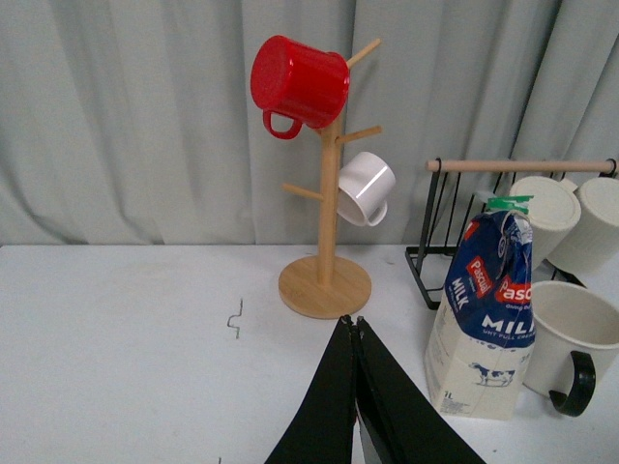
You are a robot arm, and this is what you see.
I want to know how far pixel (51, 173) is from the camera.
approx. 0.524 m
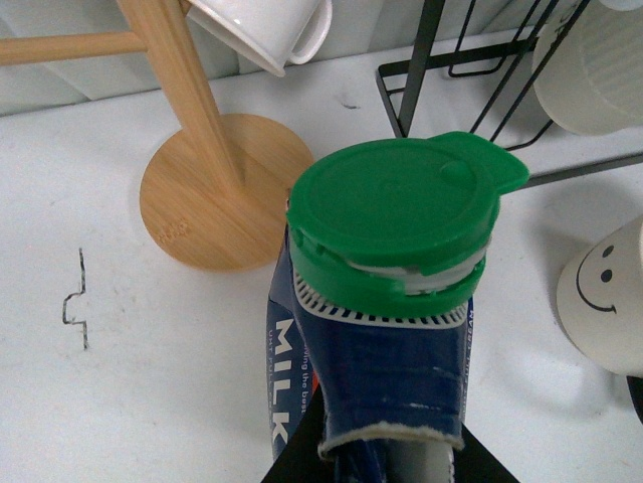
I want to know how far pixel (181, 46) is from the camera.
approx. 0.165 m
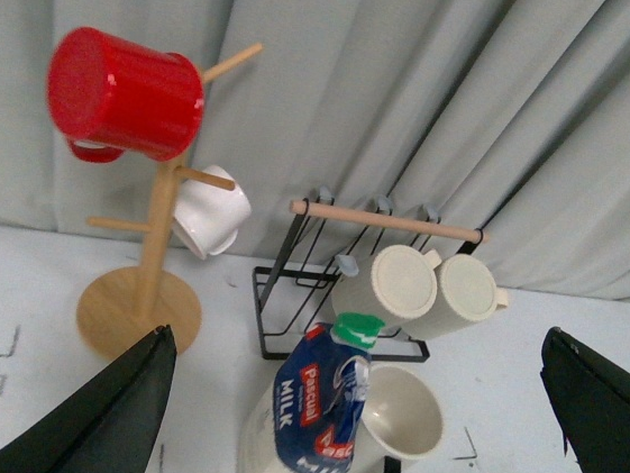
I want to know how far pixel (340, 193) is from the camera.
approx. 0.517 m
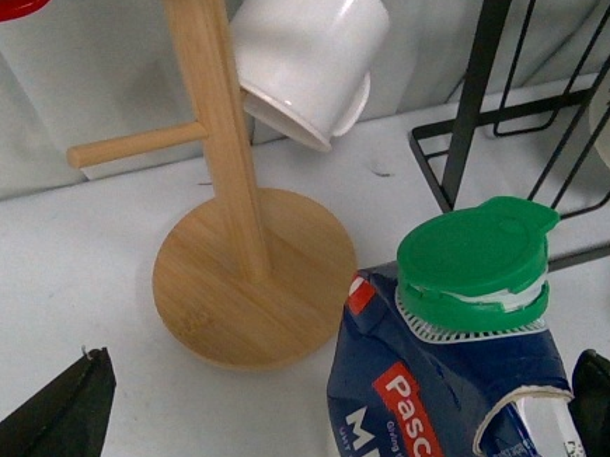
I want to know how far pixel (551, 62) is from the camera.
approx. 0.395 m
